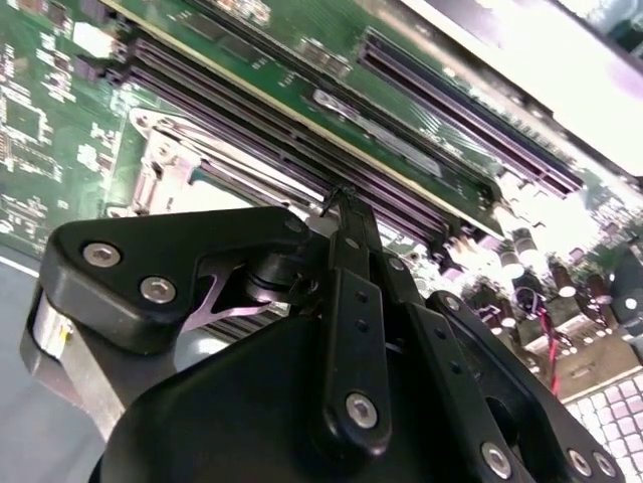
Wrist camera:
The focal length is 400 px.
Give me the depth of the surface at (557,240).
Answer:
About 165 millimetres.
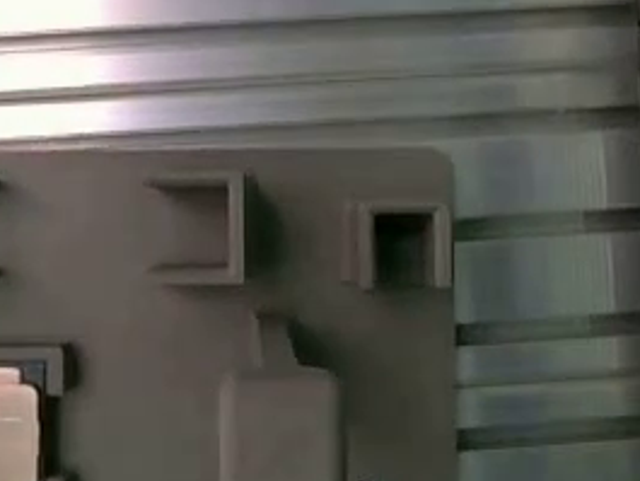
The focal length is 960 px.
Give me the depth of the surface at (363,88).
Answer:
About 366 millimetres.
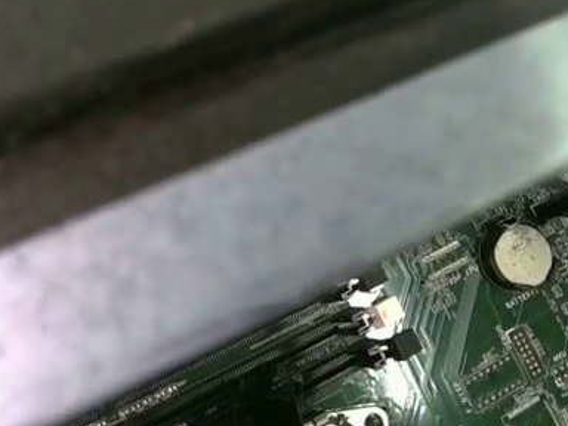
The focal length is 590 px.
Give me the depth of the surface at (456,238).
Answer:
About 193 millimetres.
